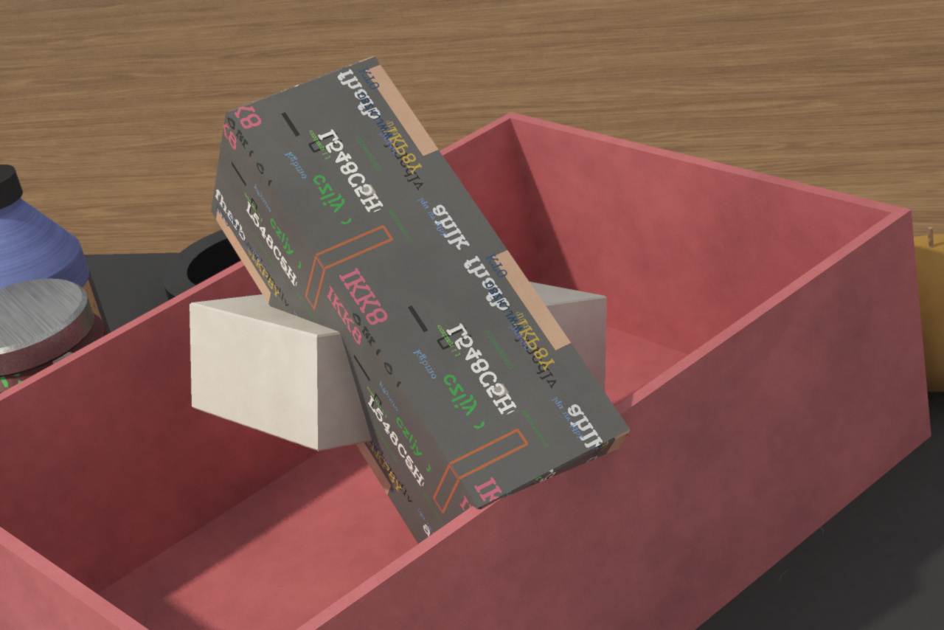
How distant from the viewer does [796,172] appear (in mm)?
2504

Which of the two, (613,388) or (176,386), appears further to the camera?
(613,388)

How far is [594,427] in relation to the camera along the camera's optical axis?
0.680 meters

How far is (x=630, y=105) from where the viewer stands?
9.252ft

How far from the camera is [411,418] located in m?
0.675

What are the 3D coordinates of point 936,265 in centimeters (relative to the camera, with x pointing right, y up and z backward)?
(21.7, 2.3, -84.0)

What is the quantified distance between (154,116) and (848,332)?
2.549 m

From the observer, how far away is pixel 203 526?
89.5cm

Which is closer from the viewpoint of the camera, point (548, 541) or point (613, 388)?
point (548, 541)

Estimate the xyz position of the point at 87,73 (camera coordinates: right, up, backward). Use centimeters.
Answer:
(-74.3, 46.7, -347.6)

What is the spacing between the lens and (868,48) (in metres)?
2.832

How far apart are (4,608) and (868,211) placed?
0.409 meters

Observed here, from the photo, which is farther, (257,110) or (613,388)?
(613,388)

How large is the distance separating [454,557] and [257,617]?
201 mm

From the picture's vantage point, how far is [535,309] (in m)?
0.701

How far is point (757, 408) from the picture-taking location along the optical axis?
0.749m

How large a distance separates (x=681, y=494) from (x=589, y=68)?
231.1cm
